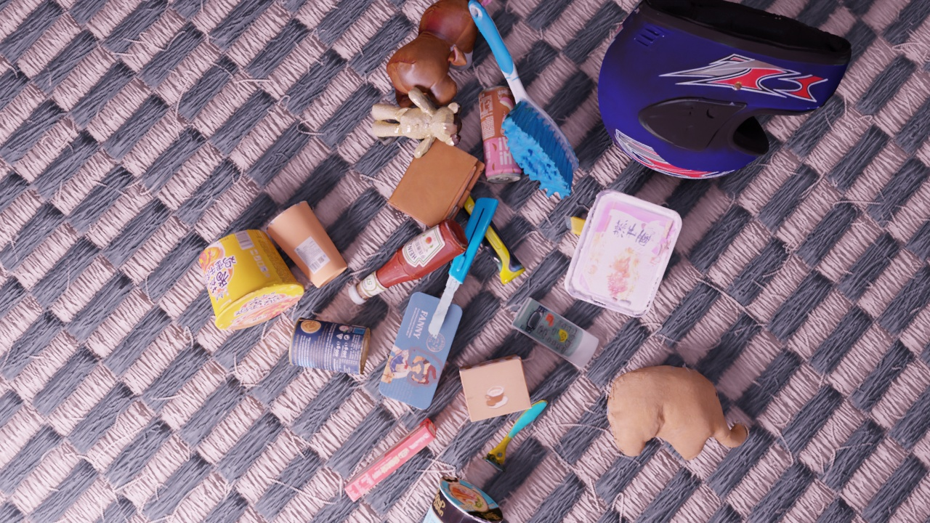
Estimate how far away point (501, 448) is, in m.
1.022
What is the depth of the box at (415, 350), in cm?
103.5
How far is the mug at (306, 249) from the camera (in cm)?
104.6
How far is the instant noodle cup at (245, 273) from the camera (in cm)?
101.5
